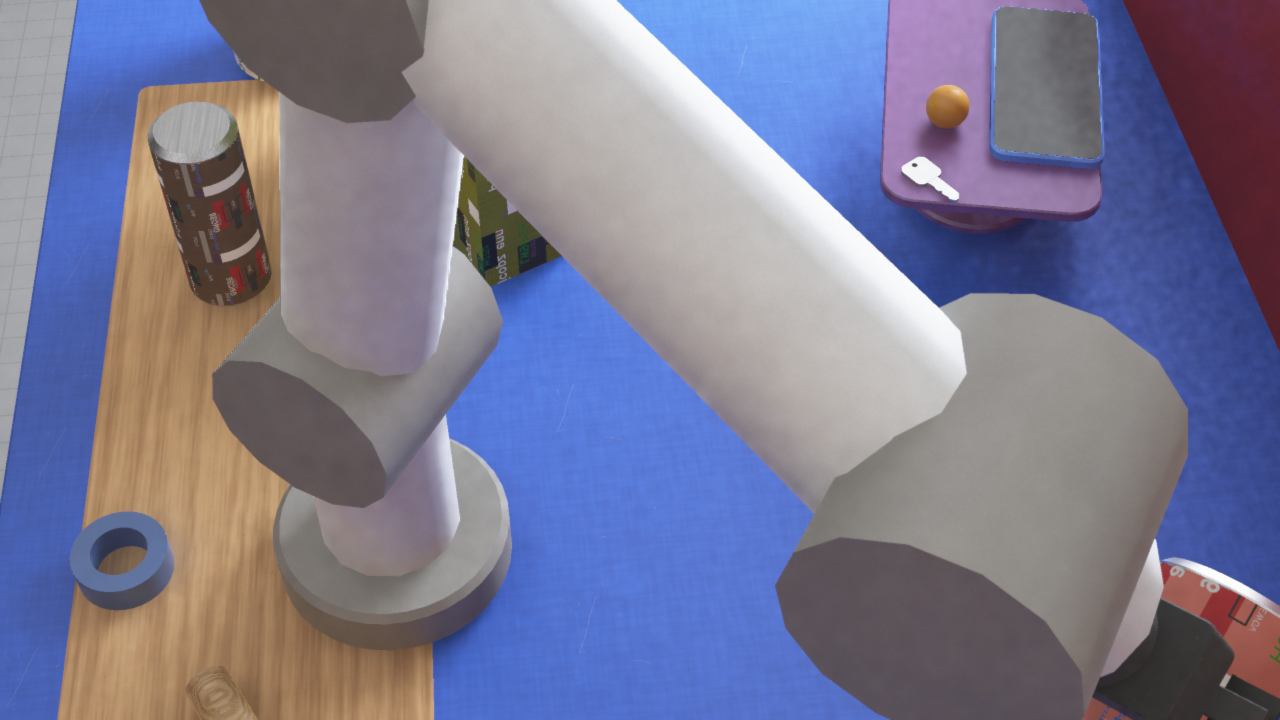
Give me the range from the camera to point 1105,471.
Depth: 53.1 centimetres.

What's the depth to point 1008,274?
Depth: 114.9 centimetres.

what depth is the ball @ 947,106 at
The ball @ 947,106 sits about 109.1 centimetres away.

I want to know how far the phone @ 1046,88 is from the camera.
Estimated at 112.4 centimetres.

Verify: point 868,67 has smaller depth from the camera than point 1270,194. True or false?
false

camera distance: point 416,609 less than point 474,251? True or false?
true

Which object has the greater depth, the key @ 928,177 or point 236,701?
The key @ 928,177 is farther.

